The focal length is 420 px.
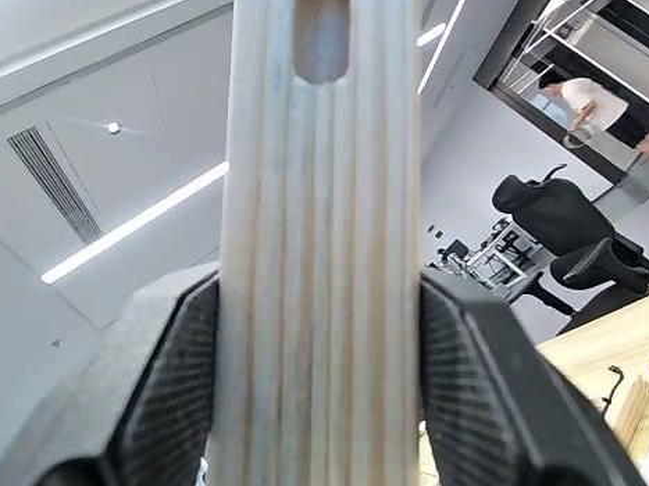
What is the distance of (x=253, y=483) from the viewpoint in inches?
3.03

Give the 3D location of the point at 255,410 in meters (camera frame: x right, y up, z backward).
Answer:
(-0.013, -0.032, -0.079)

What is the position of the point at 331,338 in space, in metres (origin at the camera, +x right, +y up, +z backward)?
(0.001, -0.019, -0.082)

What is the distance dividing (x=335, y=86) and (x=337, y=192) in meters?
0.022

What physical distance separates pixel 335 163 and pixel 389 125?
1.4 cm

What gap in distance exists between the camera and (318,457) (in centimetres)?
7.8

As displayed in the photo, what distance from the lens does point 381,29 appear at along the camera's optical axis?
0.092 m

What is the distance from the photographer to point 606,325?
963mm

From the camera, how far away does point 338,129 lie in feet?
0.289

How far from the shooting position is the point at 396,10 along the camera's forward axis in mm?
93

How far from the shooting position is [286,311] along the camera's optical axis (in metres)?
0.082

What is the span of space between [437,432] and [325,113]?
0.220 feet

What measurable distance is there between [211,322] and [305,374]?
0.021 m

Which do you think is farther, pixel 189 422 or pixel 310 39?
pixel 310 39

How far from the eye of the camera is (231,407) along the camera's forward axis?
0.260 ft
